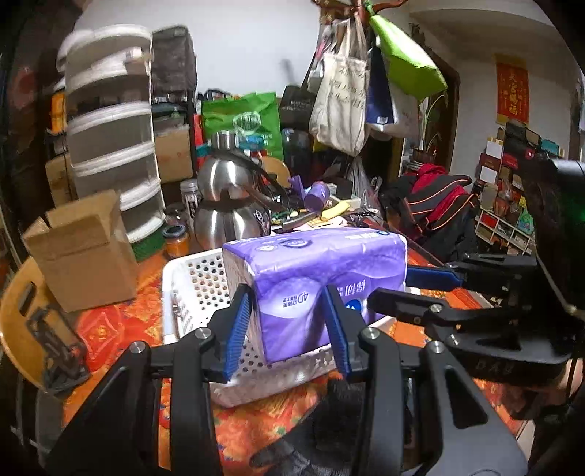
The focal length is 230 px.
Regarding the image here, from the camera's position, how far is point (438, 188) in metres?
0.74

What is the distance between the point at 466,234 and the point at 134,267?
105.9cm

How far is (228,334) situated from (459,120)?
11.666 ft

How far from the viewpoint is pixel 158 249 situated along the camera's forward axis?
535 mm

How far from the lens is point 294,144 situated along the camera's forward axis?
45.51 inches

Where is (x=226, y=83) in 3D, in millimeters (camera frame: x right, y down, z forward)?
(-364, -887, 1103)

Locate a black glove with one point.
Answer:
(329, 421)

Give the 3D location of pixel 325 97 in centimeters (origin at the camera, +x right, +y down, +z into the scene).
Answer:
(14.9, -51.3, 74.5)

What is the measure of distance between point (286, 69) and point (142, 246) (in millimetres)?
1382

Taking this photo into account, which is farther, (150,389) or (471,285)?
(471,285)

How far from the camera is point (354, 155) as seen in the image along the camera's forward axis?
844 mm

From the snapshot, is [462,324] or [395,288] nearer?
[462,324]

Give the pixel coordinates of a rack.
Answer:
(332,3)

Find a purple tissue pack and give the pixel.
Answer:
(314, 278)

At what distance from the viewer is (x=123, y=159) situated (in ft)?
1.24

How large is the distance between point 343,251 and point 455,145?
3454 millimetres

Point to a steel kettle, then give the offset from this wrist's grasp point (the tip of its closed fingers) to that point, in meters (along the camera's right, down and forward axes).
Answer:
[227,205], offset (-0.113, -0.083, 0.286)

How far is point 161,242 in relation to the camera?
540 millimetres

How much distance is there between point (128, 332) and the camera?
1.017ft

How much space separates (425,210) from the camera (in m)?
0.76

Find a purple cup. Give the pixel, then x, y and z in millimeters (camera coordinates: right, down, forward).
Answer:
(316, 194), at (89, -108, 660)

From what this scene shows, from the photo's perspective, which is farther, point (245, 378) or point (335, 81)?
point (335, 81)

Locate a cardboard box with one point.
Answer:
(84, 249)
